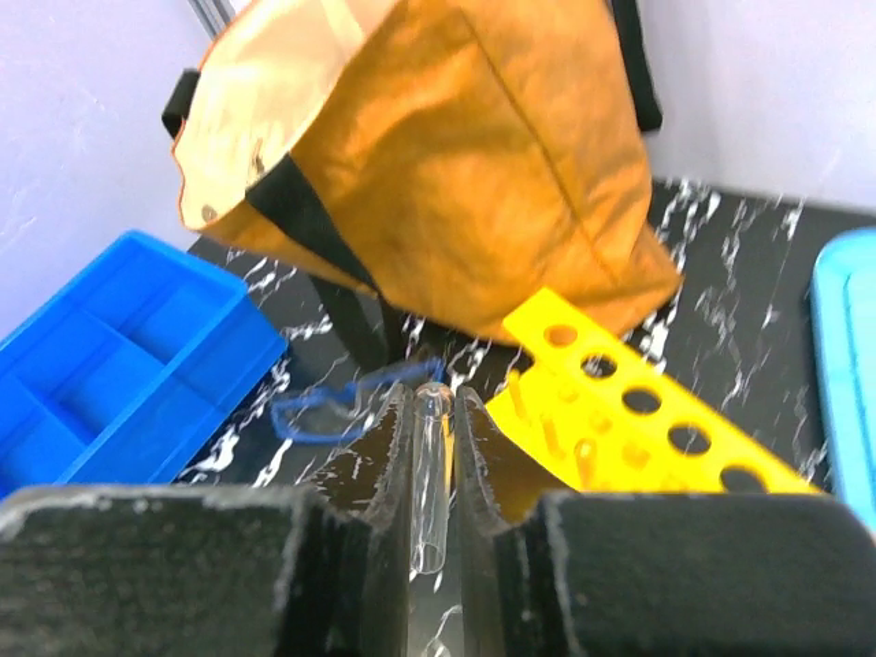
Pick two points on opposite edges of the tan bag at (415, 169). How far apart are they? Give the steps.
Physical size ≈ 29.5 cm
Opposite edges: (181, 169), (648, 169)
Size in pixels = 648 - 181 = 467 px
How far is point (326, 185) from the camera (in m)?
0.302
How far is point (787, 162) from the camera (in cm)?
44.0
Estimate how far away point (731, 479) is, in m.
0.272
